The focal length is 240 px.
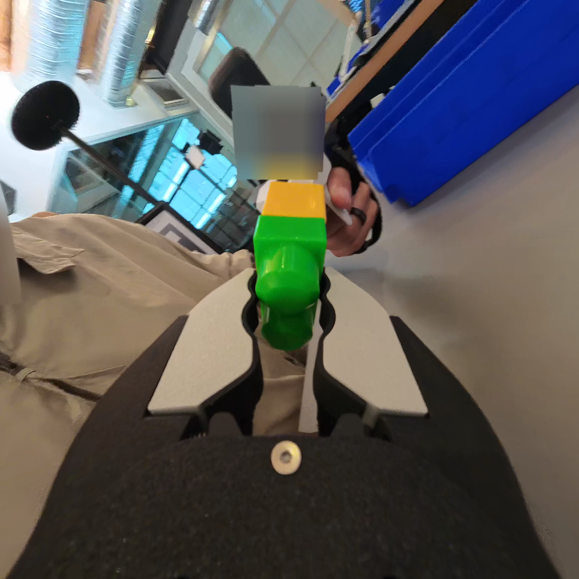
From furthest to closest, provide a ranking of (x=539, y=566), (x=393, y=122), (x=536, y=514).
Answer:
1. (x=393, y=122)
2. (x=536, y=514)
3. (x=539, y=566)

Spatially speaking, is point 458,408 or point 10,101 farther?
point 10,101

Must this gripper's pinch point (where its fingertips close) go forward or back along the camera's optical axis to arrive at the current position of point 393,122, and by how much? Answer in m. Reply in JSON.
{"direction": "forward", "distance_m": 0.287}

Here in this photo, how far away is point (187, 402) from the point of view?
6.3cm

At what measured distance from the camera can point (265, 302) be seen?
0.332ft

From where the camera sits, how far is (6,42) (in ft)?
7.456

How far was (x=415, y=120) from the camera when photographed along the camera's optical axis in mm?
264

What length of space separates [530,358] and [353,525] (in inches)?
6.56

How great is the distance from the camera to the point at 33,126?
1.233 m

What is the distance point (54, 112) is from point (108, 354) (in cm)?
178.1

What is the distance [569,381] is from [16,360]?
0.380 m

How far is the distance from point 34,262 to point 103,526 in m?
0.320

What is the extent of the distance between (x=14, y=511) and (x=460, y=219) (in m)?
0.434

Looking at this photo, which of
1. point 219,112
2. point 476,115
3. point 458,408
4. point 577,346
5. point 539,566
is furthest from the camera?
point 219,112

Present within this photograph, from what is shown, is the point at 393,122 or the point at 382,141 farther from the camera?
the point at 393,122

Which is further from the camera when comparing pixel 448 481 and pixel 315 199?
pixel 315 199

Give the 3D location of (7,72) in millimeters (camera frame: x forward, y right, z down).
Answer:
(2239, -2598, -2000)

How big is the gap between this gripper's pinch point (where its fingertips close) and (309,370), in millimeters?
175

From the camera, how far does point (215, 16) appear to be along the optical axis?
337.2 cm

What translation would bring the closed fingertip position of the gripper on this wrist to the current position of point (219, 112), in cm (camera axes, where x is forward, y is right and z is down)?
(411.5, -122.3, -309.7)

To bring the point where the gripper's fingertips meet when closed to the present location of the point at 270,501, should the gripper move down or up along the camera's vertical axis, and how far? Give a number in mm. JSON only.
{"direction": "down", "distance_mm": 47}

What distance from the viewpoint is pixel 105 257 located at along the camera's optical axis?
309 millimetres

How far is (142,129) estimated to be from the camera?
3191 millimetres

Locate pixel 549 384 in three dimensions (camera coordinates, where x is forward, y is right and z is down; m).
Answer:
(0.131, 0.140, 0.051)

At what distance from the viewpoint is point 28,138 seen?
1254mm

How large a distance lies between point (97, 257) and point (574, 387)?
43.7 cm

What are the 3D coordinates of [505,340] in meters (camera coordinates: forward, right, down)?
(0.158, 0.141, 0.034)
